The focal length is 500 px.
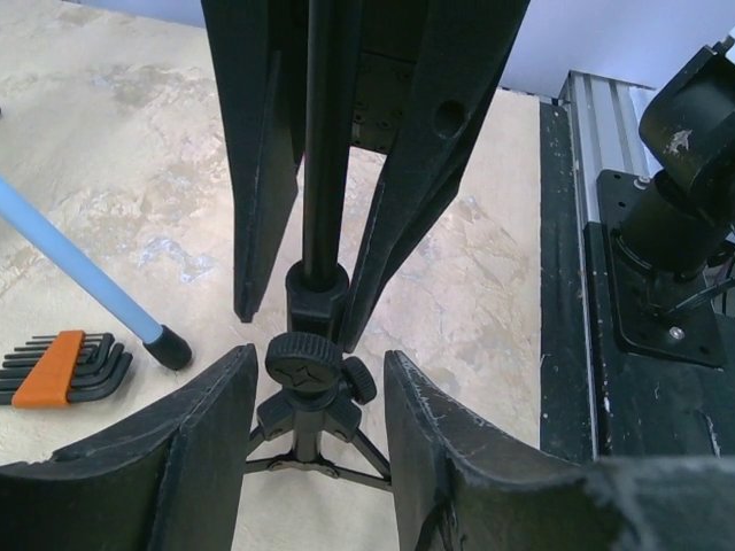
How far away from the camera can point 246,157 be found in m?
0.14

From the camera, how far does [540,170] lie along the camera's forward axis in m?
0.48

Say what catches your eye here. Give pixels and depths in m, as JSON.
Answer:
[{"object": "tripod holder", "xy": [309, 367], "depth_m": 0.142}]

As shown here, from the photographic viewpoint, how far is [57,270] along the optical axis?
1.095 ft

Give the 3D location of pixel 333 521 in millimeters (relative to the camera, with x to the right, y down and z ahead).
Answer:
(-18, 127, 253)

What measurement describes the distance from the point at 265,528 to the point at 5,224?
0.971ft

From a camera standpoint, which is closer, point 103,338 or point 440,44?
point 440,44

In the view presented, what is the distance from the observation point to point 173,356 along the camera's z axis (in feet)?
0.94

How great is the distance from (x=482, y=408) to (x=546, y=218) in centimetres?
19.9

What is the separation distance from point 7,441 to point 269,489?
0.475ft

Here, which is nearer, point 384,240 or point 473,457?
point 473,457

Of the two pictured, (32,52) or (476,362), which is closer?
(476,362)

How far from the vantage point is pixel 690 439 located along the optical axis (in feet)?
1.00

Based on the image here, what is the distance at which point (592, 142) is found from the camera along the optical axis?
1.685 ft

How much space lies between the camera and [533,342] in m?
0.35

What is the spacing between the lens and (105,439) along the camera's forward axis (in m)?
0.08

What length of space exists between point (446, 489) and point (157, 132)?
459 mm

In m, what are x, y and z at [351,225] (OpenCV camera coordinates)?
(-0.013, -0.040, 0.398)
